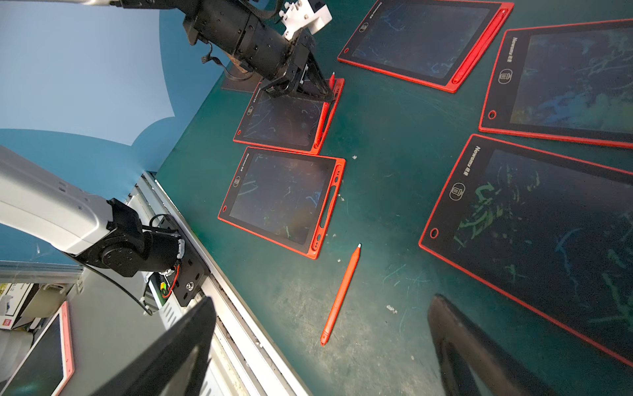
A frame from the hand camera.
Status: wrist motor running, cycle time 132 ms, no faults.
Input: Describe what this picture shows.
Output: Robot arms work over a dark green table with several red-framed writing tablets and red styluses on it.
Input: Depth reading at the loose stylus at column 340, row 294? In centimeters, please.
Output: The distance between the lens and the loose stylus at column 340, row 294 is 27.8 centimeters.
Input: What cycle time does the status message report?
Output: The reported cycle time is 132 ms.
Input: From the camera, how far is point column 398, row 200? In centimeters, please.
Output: The distance from the camera to point column 398, row 200 is 28.9 centimeters.
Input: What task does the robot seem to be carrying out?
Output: Putting styluses into tablet slots
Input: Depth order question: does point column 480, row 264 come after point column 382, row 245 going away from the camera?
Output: no
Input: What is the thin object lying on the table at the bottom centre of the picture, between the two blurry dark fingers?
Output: A red stylus
